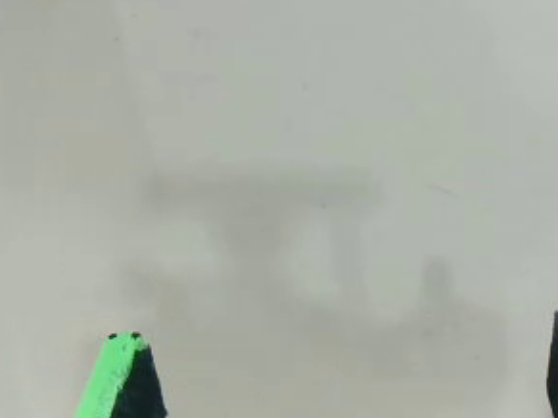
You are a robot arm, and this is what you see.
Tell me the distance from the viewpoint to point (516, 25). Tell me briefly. The camera is separated from point (516, 25) by 10 inches.
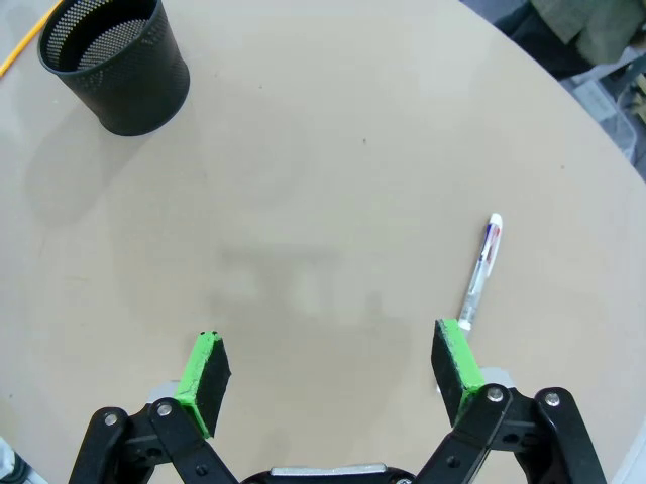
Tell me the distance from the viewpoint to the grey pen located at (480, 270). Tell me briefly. The camera is separated from the grey pen located at (480, 270) by 10 inches.
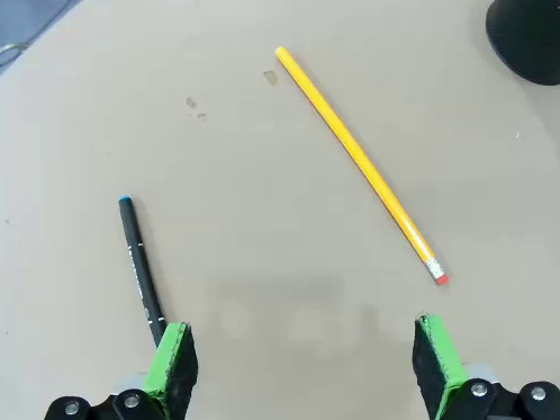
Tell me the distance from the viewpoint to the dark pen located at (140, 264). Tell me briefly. The camera is separated from the dark pen located at (140, 264) by 10 inches.
